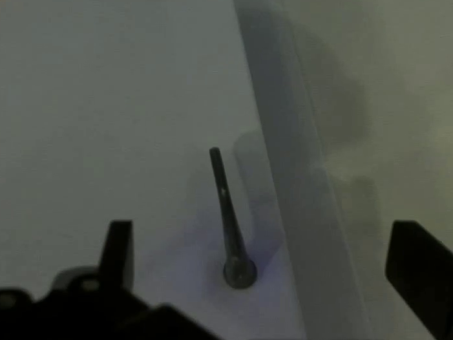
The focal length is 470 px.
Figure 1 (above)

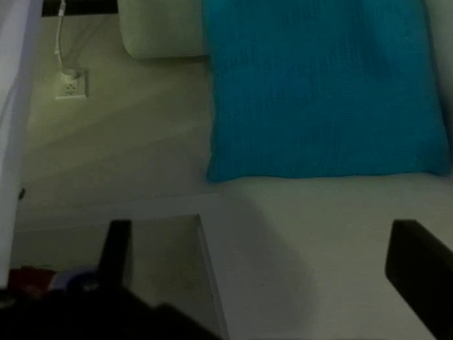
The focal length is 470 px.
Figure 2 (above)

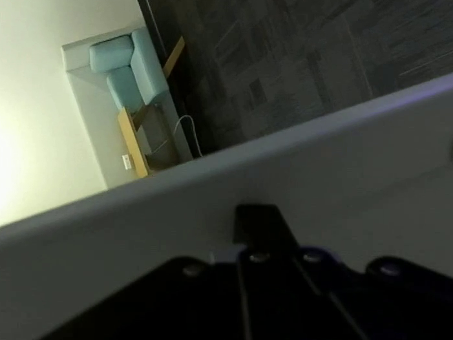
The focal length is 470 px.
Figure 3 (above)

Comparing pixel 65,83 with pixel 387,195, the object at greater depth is pixel 65,83.
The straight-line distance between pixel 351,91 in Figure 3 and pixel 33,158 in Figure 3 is 254.6 centimetres.
